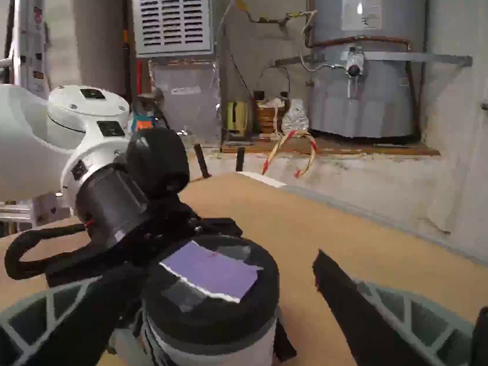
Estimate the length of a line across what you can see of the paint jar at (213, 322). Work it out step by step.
Physical size ~ 6.4 cm
Edge pixels: (144, 317), (275, 327)
Size in pixels = sqrt((275 - 144)**2 + (327 - 317)**2) = 131 px
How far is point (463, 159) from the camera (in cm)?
119.3
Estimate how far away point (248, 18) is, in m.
1.73
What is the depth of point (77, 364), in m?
0.07
